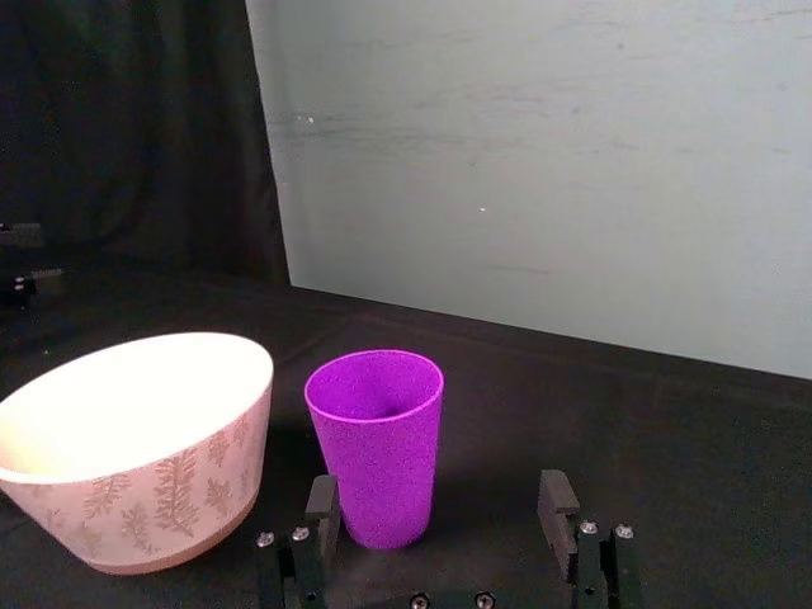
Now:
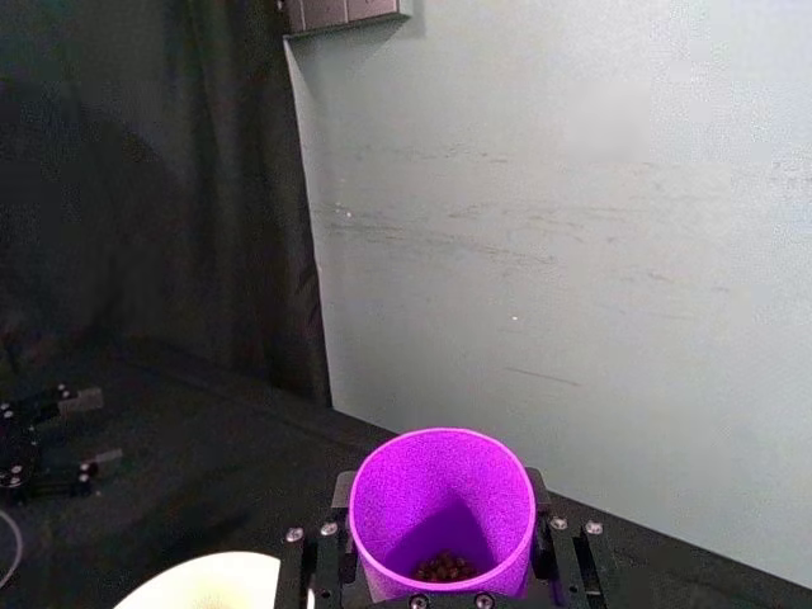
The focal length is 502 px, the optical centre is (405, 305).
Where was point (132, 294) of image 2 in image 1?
[80, 205]
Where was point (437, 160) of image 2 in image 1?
[398, 48]
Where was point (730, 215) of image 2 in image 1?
[693, 68]
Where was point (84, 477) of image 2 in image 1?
[19, 287]
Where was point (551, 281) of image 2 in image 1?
[518, 164]
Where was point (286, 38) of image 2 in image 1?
out of view
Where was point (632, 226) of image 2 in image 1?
[597, 93]
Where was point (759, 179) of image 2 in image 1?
[721, 25]
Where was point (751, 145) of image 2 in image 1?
out of view
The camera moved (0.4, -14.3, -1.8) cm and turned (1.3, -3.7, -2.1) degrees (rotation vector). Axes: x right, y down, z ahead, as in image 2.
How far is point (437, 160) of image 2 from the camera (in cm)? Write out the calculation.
Same point in image 1: (398, 48)
Lens distortion: small
Corrected for the turn = (398, 48) rotated by (-1.3, 3.7, 2.1) degrees = (439, 62)
Disparity in y = 62 − 160 = -98 px
Pixels from centre = 62 − 305 = -243 px
Depth = (focal length × move down − pixels from centre × move ahead) / disparity = (502 × (-14.3) − (-243) × (-1.8)) / (-98) = (-7178.6 − 437.4) / (-98) = -7616 / (-98) = 77.7 cm
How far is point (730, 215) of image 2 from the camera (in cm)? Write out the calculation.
Same point in image 1: (693, 68)
Lens distortion: small
Corrected for the turn = (693, 68) rotated by (-1.3, 3.7, 2.1) degrees = (743, 84)
Disparity in y = 84 − 215 = -131 px
Pixels from centre = 84 − 305 = -221 px
Depth = (focal length × move down − pixels from centre × move ahead) / disparity = (502 × (-14.3) − (-221) × (-1.8)) / (-131) = (-7178.6 − 397.8) / (-131) = -7576.4 / (-131) = 57.8 cm
